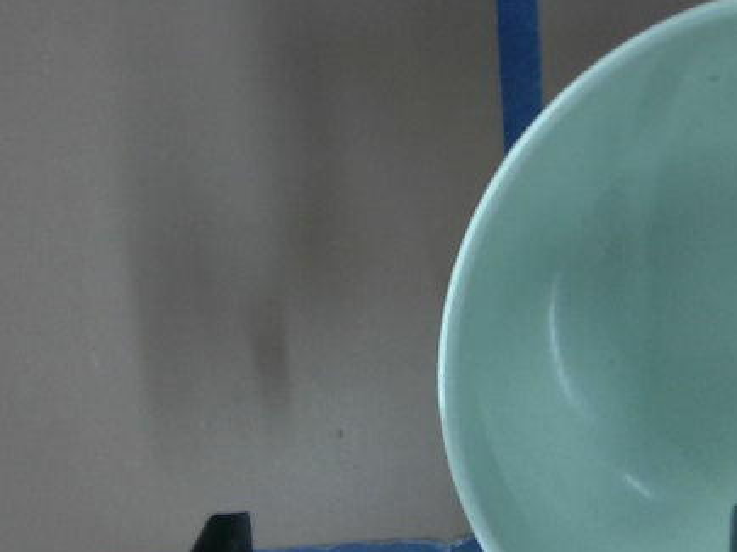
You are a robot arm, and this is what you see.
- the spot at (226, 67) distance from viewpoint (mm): 191
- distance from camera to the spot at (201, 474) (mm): 214
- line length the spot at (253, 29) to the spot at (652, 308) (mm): 118
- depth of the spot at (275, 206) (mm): 198
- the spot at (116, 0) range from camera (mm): 189
